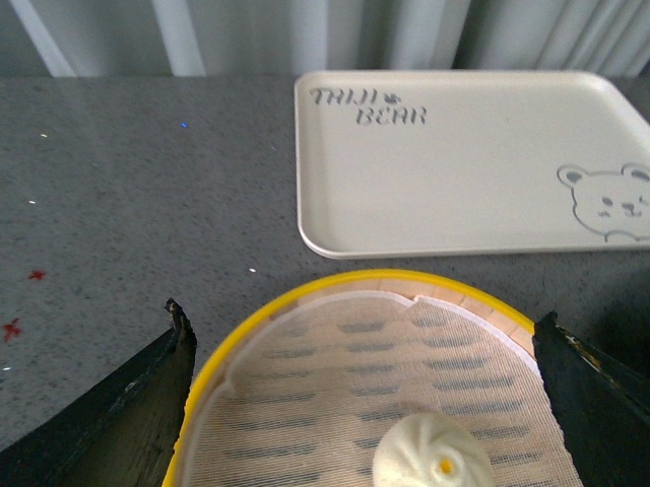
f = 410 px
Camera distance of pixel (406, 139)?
17.5in.
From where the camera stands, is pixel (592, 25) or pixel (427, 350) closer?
Pixel (427, 350).
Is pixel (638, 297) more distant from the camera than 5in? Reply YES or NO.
YES.
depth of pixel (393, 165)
16.2in.
